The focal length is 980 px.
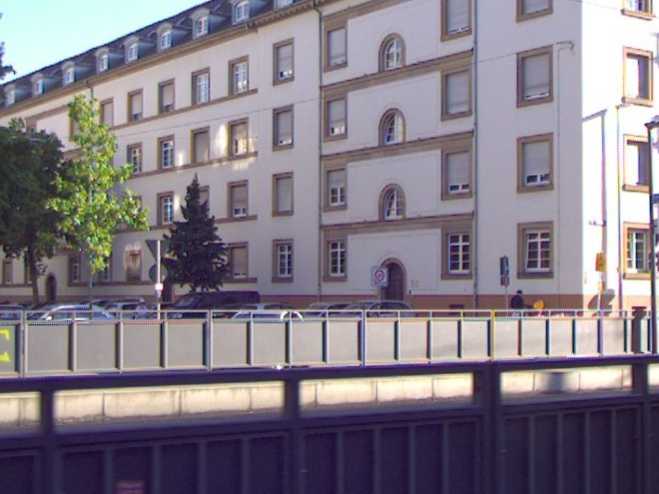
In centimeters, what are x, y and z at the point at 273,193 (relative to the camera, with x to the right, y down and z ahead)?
(-290, -257, 4922)

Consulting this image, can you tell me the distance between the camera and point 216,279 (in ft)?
173

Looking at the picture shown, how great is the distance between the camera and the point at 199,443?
9.44 meters

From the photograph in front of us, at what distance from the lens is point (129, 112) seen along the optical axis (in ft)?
198

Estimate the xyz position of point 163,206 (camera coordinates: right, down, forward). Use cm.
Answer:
(-975, -229, 5709)

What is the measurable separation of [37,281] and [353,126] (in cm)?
3328

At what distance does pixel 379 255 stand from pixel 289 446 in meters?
34.2

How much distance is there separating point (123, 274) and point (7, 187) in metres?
22.5

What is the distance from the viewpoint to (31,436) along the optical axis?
32.7 feet

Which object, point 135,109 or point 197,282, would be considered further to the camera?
point 135,109

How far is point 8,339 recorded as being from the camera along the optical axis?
13334 mm

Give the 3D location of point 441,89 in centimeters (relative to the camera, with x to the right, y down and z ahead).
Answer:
(459, -627, 4114)

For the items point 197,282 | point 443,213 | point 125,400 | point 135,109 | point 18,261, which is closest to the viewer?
point 125,400

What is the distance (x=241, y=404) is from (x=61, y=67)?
193 feet

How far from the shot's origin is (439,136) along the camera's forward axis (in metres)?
40.9

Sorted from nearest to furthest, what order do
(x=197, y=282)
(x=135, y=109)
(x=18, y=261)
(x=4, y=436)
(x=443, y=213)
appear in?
(x=4, y=436) < (x=443, y=213) < (x=197, y=282) < (x=135, y=109) < (x=18, y=261)

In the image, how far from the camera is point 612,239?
36.8 meters

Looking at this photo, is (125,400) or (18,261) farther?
(18,261)

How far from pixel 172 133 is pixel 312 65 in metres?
12.6

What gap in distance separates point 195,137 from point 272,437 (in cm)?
4607

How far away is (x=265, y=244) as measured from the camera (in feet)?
162

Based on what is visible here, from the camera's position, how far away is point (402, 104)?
42488mm

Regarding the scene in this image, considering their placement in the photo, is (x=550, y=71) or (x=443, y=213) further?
(x=443, y=213)
